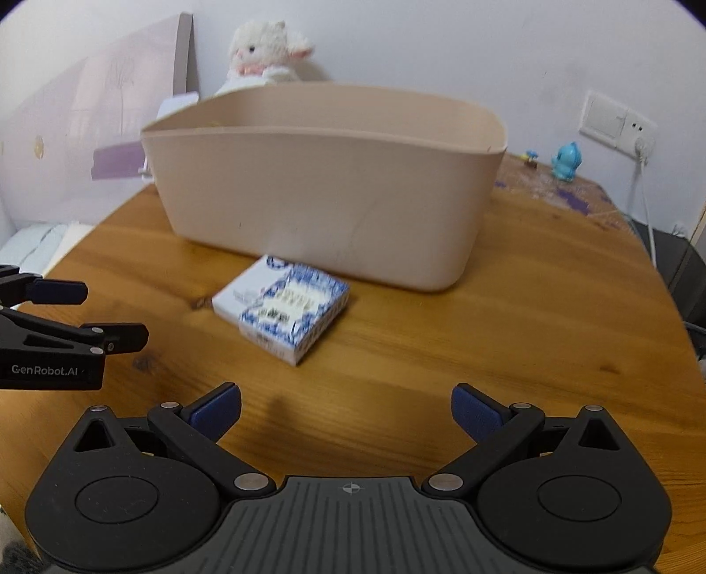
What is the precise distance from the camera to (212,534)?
0.135 ft

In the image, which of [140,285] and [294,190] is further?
[140,285]

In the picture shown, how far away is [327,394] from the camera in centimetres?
19.0

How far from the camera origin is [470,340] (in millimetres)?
219

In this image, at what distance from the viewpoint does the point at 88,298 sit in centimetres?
24.1

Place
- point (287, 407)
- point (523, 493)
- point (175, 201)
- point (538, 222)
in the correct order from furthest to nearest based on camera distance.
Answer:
point (538, 222) → point (175, 201) → point (287, 407) → point (523, 493)

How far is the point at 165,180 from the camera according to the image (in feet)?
0.75

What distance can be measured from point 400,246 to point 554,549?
194 millimetres

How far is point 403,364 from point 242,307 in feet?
0.37

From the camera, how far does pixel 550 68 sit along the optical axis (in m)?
0.37

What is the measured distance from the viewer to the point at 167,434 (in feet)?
0.23

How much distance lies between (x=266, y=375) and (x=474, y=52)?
0.58 m

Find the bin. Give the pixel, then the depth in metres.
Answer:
(327, 186), 0.188 metres

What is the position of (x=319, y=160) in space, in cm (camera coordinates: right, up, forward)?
(-1.8, 8.6, 17.5)

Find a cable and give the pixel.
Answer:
(645, 190)

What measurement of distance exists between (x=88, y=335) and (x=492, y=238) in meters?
0.34

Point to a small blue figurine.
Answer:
[566,161]

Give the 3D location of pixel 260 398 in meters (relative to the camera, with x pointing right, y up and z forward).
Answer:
(-0.054, -0.052, 0.186)

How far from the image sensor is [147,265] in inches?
10.70

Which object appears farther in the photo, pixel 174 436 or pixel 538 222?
pixel 538 222
